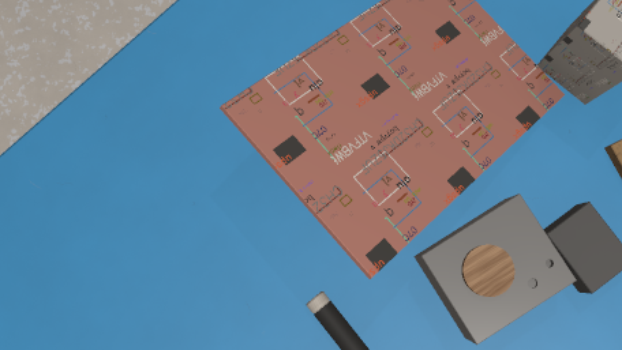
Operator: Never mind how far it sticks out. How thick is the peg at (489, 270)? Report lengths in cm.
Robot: around 3.4 cm
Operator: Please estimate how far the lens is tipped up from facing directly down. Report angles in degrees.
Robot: around 6 deg
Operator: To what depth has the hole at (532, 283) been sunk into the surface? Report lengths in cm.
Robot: around 0.4 cm
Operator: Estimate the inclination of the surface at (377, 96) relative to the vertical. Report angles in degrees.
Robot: around 60 deg
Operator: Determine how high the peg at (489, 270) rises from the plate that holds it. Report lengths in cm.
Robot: around 0.8 cm
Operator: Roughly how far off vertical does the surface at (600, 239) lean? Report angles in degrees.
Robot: around 90 deg
